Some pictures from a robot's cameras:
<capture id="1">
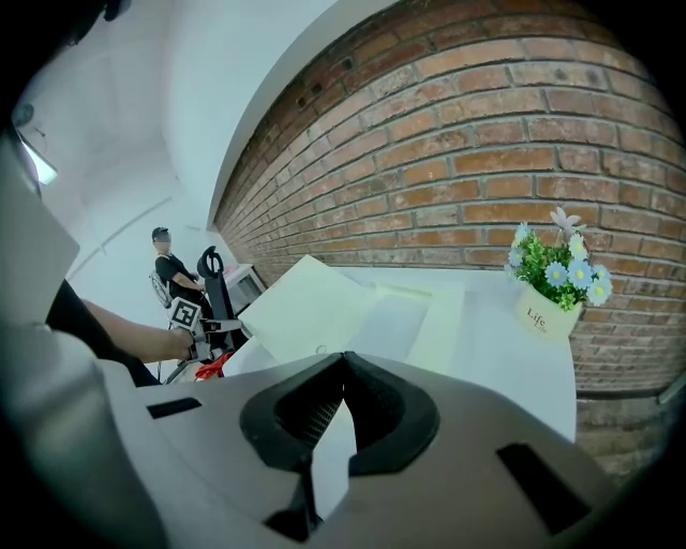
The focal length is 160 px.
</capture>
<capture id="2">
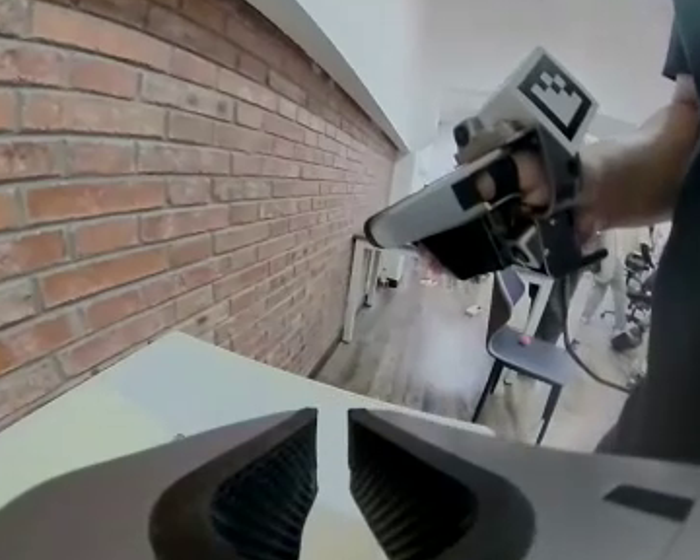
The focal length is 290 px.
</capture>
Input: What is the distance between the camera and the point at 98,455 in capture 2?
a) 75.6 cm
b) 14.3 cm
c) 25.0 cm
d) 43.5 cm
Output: c
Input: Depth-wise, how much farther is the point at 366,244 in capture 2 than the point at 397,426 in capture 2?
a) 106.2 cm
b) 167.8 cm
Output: b
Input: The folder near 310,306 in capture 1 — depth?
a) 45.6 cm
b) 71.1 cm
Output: a
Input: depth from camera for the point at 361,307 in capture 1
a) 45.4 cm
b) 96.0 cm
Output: a
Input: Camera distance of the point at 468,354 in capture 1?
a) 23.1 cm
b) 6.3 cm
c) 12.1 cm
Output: a
